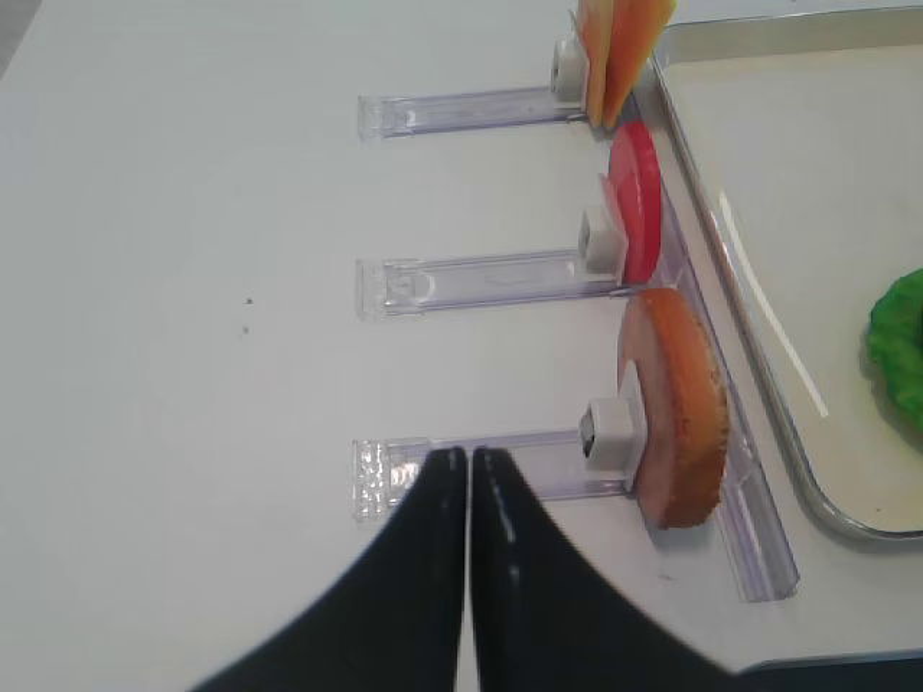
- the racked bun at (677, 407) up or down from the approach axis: down
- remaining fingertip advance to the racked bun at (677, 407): 12.0 centimeters
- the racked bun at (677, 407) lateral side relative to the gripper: right
